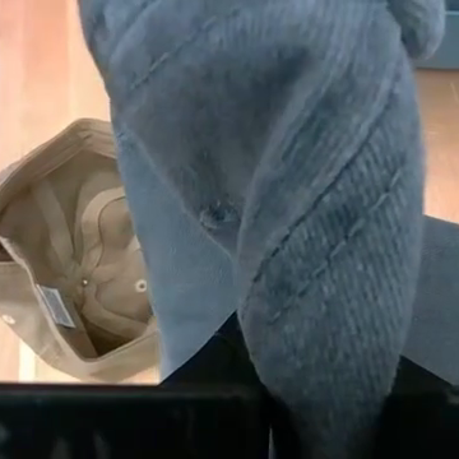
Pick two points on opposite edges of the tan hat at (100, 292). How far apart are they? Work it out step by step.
True size ≈ 17.0 cm
Edge pixels: (14, 165), (150, 365)
Size in the image = √((150 − 14)² + (365 − 165)²) = 242 px
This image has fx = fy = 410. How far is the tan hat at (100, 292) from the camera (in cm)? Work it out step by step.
Depth = focal length × true size / size in the image = 410 × 17.0 / 242 = 28.8 cm
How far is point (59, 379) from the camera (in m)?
0.307
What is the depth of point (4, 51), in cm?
40.3
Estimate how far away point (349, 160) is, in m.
0.063
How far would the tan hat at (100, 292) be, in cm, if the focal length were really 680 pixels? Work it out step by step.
Depth = focal length × true size / size in the image = 680 × 17.0 / 242 = 47.8 cm
